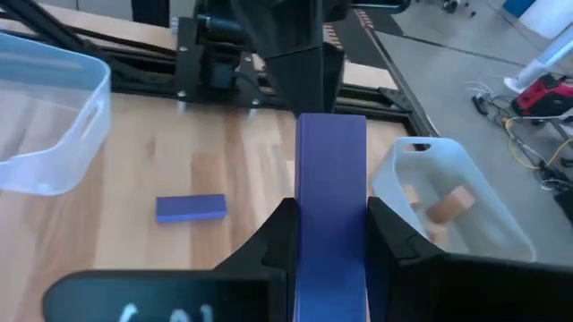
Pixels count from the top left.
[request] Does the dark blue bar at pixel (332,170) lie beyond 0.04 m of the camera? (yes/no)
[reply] Yes.
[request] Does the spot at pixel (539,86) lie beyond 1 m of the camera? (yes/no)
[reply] Yes.
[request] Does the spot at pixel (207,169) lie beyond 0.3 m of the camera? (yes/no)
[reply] Yes.
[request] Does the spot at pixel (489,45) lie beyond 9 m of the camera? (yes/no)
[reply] No.
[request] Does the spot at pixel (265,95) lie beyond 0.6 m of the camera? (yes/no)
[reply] No.
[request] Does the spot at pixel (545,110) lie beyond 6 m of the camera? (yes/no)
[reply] No.
